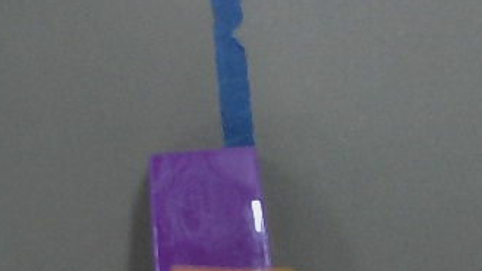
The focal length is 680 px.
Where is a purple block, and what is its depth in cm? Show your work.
Position in the image: (208, 208)
Opposite edges: (155, 248), (267, 240)
Span in the image = √((267 - 155)² + (248 - 240)²) = 112 px
True span ≈ 3.0 cm
Distance = focal length · true span / span in the image = 680 · 3.0 / 112 = 18.2 cm
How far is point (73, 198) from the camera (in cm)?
21.2
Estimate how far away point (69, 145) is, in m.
0.214
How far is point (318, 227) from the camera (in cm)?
21.0
